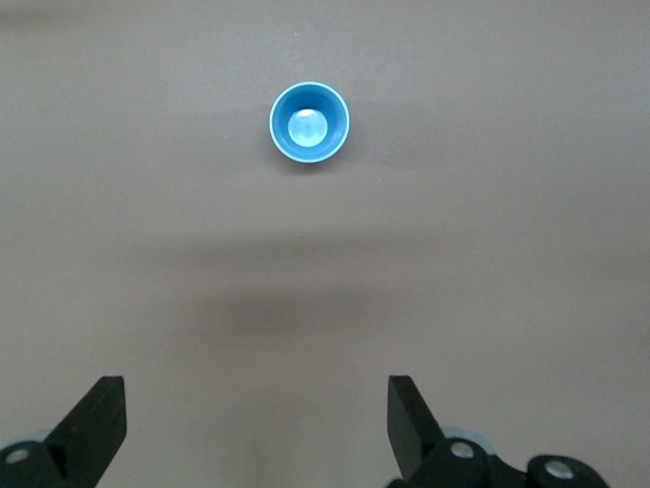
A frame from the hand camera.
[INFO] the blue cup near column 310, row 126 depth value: 53.5 cm
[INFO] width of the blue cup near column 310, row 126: 8.9 cm
